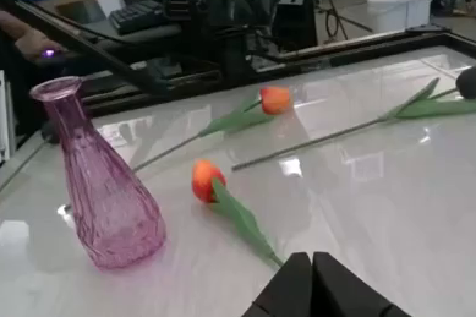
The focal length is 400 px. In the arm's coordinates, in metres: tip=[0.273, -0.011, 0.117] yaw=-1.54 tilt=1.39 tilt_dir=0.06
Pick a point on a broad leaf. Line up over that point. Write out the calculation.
Broad leaf: at (226, 206)
Spot straight below the gripper: below the image
Offset right in the image ≈ -0.071 m
Offset up in the image ≈ 0.212 m
Image right, in the arm's axes = (cos(yaw), sin(yaw)) = (cos(-1.54), sin(-1.54)) = (0.031, -1.000)
Image up, in the arm's axes = (-sin(yaw), cos(yaw)) = (1.000, 0.031)
Move = offset right × image right + offset up × image up = -0.071 × (0.031, -1.000) + 0.212 × (1.000, 0.031) = (0.210, 0.078) m
New position = tip + move = (0.273, -0.011) + (0.210, 0.078) = (0.483, 0.067) m
Distance to move = √(0.210² + 0.078²) = 0.224 m
Lined up to begin with (within 0.02 m)? 0.224 ≥ 0.02, so no
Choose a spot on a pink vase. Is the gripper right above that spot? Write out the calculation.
Pink vase: at (120, 227)
Spot straight below the gripper: below the image
Offset right in the image ≈ -0.153 m
Offset up in the image ≈ 0.179 m
Image right, in the arm's axes = (cos(yaw), sin(yaw)) = (cos(-1.54), sin(-1.54)) = (0.031, -1.000)
Image up, in the arm's axes = (-sin(yaw), cos(yaw)) = (1.000, 0.031)
Move = offset right × image right + offset up × image up = -0.153 × (0.031, -1.000) + 0.179 × (1.000, 0.031) = (0.174, 0.159) m
New position = tip + move = (0.273, -0.011) + (0.174, 0.159) = (0.447, 0.148) m
Distance to move = √(0.174² + 0.159²) = 0.236 m
Lined up (within 0.02 m)? 0.236 ≥ 0.02, so no
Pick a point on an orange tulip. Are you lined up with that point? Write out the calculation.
Orange tulip: at (204, 169)
Spot straight below the gripper: below the image
Offset right in the image ≈ -0.091 m
Offset up in the image ≈ 0.251 m
Image right, in the arm's axes = (cos(yaw), sin(yaw)) = (cos(-1.54), sin(-1.54)) = (0.031, -1.000)
Image up, in the arm's axes = (-sin(yaw), cos(yaw)) = (1.000, 0.031)
Move = offset right × image right + offset up × image up = -0.091 × (0.031, -1.000) + 0.251 × (1.000, 0.031) = (0.248, 0.099) m
New position = tip + move = (0.273, -0.011) + (0.248, 0.099) = (0.521, 0.088) m
Distance to move = √(0.248² + 0.099²) = 0.267 m
Lined up (within 0.02 m)? 0.267 ≥ 0.02, so no
